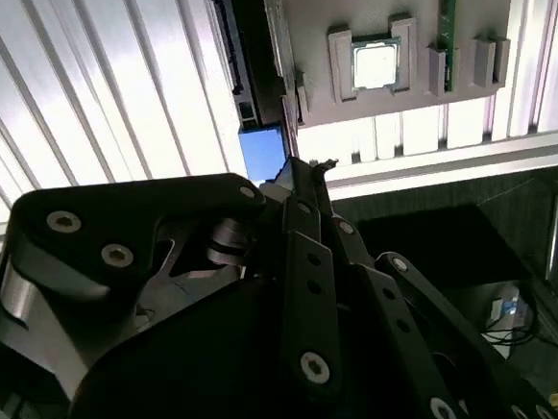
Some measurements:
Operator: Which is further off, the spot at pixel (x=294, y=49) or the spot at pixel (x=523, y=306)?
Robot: spot at pixel (x=523, y=306)
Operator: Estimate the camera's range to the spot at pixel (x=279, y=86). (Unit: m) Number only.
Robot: 0.172
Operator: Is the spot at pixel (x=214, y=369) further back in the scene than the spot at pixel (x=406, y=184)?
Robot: No.
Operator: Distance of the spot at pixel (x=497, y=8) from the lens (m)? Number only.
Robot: 0.283
